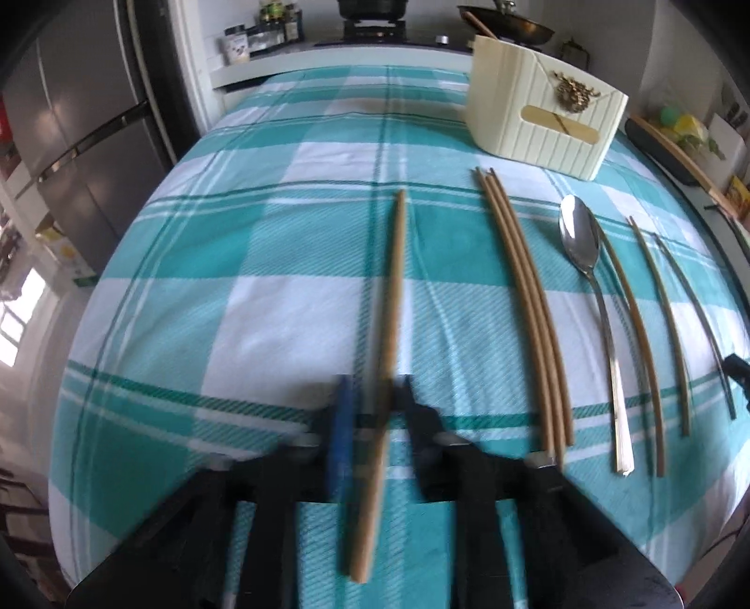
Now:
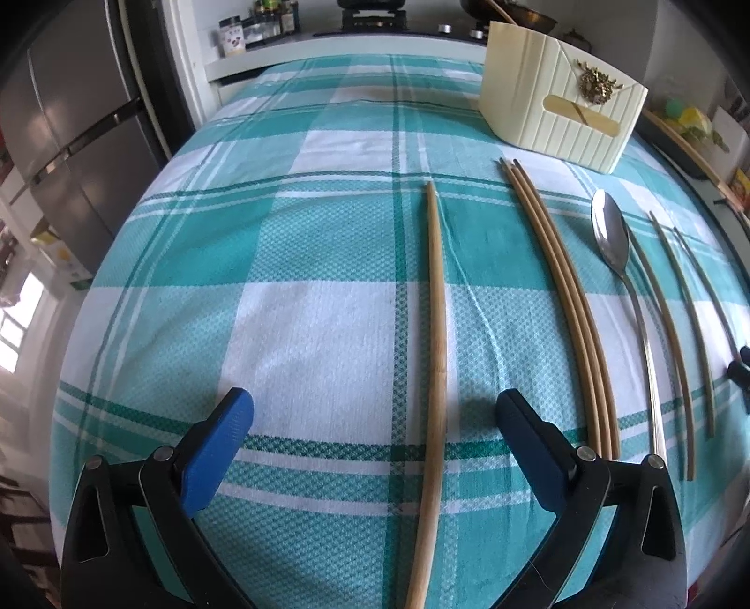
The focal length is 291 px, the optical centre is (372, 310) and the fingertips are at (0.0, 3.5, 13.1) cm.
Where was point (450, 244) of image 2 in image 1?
[416, 245]
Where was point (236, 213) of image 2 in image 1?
[233, 216]
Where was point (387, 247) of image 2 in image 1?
[359, 248]
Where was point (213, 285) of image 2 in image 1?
[210, 278]
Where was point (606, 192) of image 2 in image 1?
[576, 196]
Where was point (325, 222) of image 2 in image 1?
[308, 226]
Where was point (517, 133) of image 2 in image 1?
[496, 142]
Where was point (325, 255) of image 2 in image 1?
[305, 254]
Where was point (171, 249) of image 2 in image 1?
[174, 247]
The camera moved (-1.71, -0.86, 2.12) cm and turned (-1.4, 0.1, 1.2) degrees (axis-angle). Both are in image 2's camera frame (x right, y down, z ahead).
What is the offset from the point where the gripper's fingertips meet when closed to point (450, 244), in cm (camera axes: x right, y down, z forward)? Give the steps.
In image 1: (416, 245)
Lens distortion: small
Without the rotation = (416, 245) rotated by (1.4, -0.1, -1.2) degrees = (414, 237)
Parallax in x = 414 - 450 = -36 px
Pixels from centre = 414 - 372 = 42 px
Depth = (focal length * move right - pixels from centre * move ahead) / parallax = (291 * (-1.71) - 42 * 2.12) / (-36) = (-497.61 - 89.04) / (-36) = -586.65 / (-36) = 16.3 cm
Right of the camera ≈ 4.6 cm
Down from the camera ≈ -3.9 cm
Offset = (right, down, depth) - fingertips = (4.6, -3.9, 16.3) - (0.0, 3.5, 13.1) = (4.6, -7.4, 3.2) cm
Between the fingers? no
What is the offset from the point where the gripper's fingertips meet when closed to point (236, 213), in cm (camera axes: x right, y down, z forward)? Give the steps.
In image 1: (233, 216)
Lens distortion: too large to triangulate
Estimated depth ≈ 17.0 cm
Right of the camera ≈ -9.0 cm
Down from the camera ≈ -6.4 cm
Offset = (right, down, depth) - fingertips = (-9.0, -6.4, 17.0) - (0.0, 3.5, 13.1) = (-9.0, -9.9, 3.9) cm
Between the fingers? no
